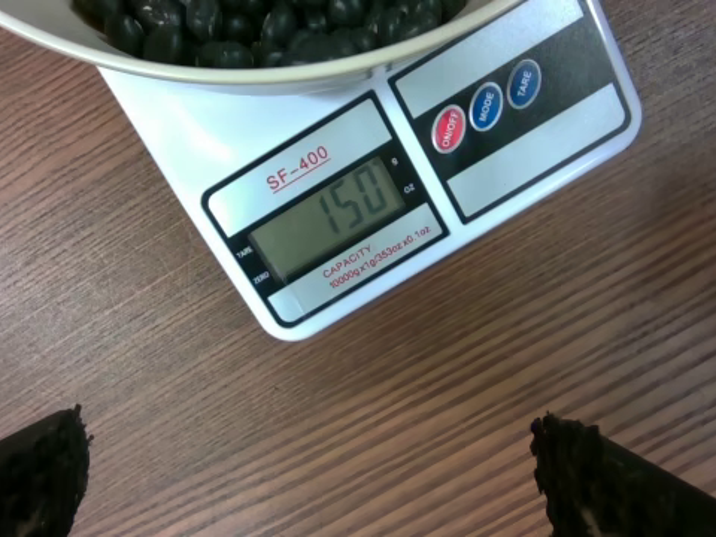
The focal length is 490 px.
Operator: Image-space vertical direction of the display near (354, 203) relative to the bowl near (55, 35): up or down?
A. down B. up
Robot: A
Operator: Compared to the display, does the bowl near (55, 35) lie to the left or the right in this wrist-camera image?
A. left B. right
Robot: A
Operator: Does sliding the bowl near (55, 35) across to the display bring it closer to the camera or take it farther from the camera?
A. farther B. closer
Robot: A
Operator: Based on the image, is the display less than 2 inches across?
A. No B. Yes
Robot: B
